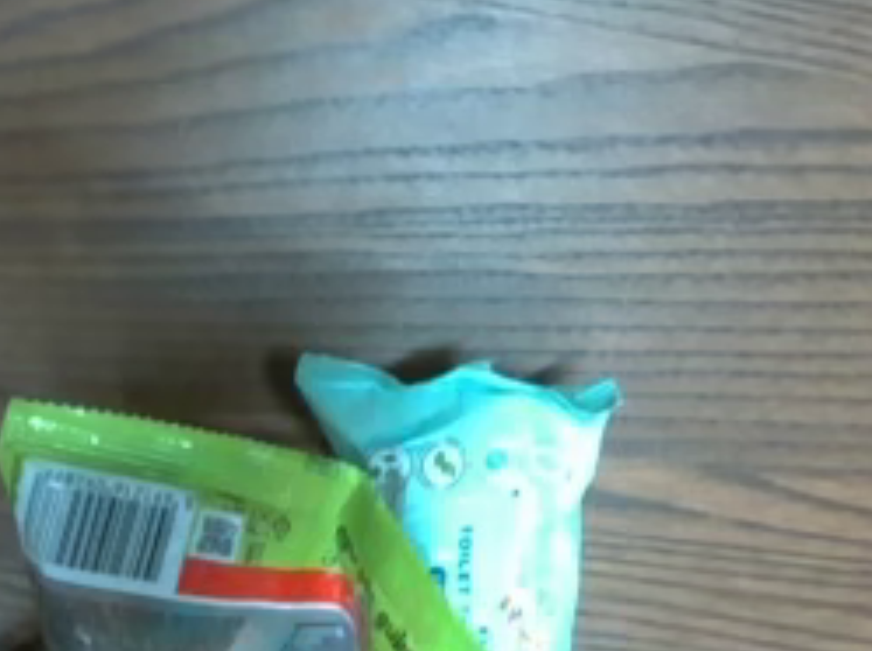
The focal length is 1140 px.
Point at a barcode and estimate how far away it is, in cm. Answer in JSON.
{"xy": [103, 523], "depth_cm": 24.4}
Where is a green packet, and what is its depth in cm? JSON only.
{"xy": [257, 645], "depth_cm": 25.9}
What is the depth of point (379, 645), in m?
0.259
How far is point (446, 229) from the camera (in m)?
0.321
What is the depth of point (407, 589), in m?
0.258
